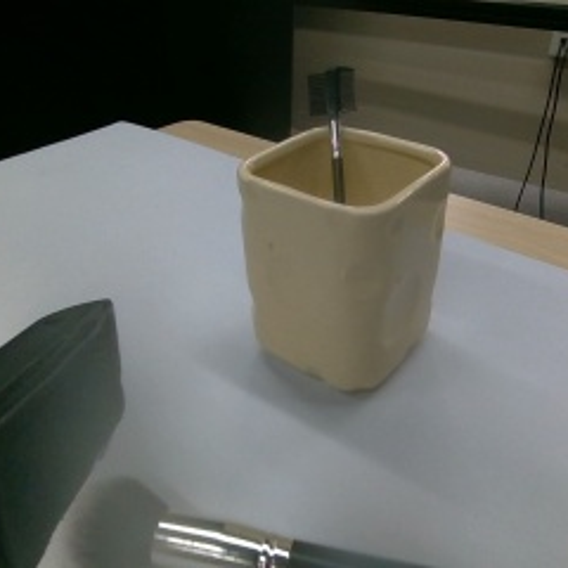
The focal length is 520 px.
Along the camera's axes, how far is it from the brush at (332, 84) to the cream square cup at (341, 256) in each of left/right, up/down and forward/back?
1) 0 centimeters to the right, 9 centimeters up and 6 centimeters back 2) 0 centimeters to the right, 9 centimeters down and 6 centimeters back
Answer:
2
Is the cream square cup too wide for a 20 centimeters grip?
1) No 2) Yes
Answer:
1
